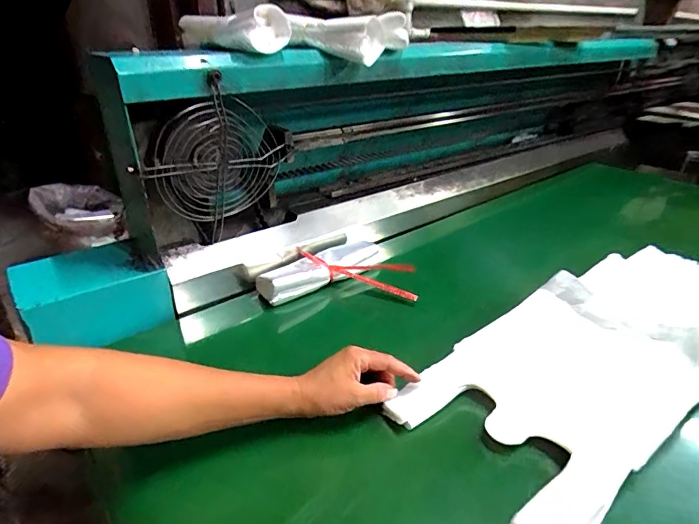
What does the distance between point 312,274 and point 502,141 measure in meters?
0.643

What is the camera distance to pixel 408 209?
0.842 meters

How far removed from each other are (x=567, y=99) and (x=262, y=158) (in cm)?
86.5

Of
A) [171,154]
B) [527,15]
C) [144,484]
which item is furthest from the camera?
[527,15]

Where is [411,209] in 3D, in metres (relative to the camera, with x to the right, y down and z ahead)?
(0.116, -0.098, 0.834)

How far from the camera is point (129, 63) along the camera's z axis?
0.472 meters

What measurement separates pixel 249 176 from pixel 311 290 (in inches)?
7.49

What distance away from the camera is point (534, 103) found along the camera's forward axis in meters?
1.038

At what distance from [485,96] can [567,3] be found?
5.305ft

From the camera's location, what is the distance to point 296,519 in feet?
1.274

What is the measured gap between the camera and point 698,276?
2.043 ft

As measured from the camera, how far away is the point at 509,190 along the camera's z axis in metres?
1.041

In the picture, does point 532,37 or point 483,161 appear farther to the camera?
point 483,161

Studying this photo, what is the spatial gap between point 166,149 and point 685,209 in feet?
3.989

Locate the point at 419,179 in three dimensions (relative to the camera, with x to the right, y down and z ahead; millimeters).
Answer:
(140, -167, 895)

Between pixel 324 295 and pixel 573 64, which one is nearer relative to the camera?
pixel 324 295

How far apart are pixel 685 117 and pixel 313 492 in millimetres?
1357

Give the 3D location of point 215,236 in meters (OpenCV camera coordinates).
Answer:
(-0.196, -0.037, 0.648)

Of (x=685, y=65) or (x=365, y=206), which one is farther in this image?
(x=685, y=65)

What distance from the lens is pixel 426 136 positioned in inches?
35.40

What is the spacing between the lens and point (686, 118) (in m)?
1.183

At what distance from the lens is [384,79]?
686 millimetres

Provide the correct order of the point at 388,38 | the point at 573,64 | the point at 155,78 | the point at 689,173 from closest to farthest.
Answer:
the point at 155,78
the point at 388,38
the point at 573,64
the point at 689,173
